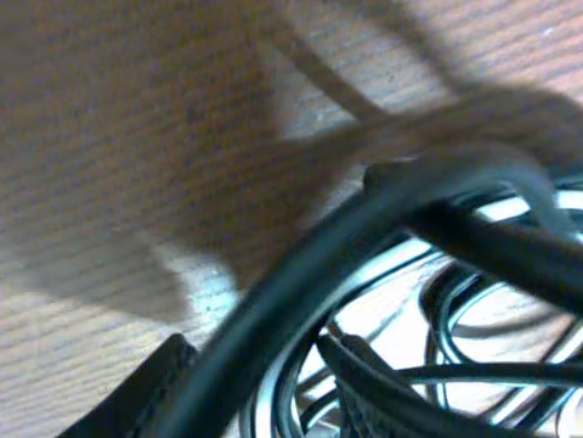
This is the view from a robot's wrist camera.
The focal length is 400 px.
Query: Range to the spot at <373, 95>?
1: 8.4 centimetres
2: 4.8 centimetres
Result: 1: 8.4 centimetres
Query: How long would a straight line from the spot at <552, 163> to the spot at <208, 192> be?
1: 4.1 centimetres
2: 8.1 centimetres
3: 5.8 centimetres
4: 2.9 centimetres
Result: 2: 8.1 centimetres
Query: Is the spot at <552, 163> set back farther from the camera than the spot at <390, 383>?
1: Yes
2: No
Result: 1: Yes
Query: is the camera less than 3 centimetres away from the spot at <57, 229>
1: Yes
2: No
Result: 2: No
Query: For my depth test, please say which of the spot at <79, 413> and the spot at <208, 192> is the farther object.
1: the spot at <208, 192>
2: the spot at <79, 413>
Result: 2: the spot at <79, 413>
